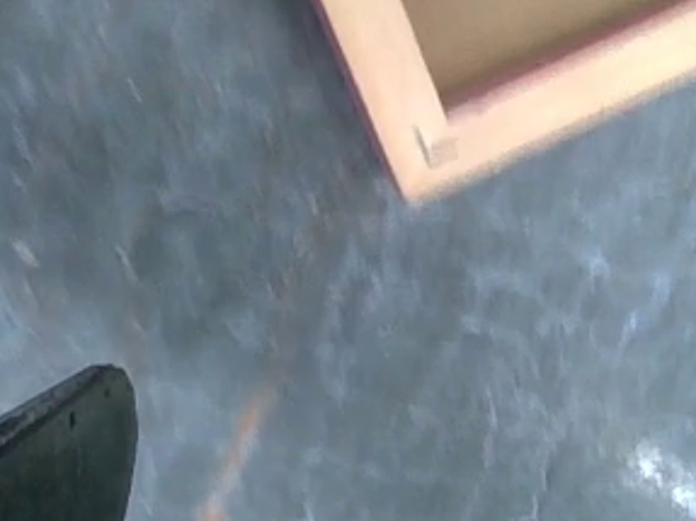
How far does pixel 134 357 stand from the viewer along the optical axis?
248mm

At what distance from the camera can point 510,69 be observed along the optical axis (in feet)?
0.75

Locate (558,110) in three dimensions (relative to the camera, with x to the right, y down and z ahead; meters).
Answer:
(0.046, -0.033, 0.225)

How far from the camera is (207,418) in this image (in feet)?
0.84

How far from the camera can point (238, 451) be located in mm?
262

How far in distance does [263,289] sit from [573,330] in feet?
0.27

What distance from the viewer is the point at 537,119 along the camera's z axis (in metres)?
0.22

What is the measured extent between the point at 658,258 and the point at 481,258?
0.05 meters

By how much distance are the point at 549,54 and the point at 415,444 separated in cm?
10.6

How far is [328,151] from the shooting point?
0.785 feet

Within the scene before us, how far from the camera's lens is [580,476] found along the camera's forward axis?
0.938ft

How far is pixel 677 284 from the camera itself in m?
0.27

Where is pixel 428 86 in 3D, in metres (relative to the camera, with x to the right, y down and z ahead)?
(0.017, -0.036, 0.217)

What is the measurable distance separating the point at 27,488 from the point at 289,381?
0.482 feet

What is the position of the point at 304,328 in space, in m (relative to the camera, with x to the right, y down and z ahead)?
(-0.010, 0.016, 0.254)

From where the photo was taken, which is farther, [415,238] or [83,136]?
[415,238]

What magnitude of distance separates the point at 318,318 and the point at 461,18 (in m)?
0.08

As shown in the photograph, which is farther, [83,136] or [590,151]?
[590,151]

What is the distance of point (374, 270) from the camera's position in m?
0.25

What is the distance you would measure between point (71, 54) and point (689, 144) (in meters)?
0.15
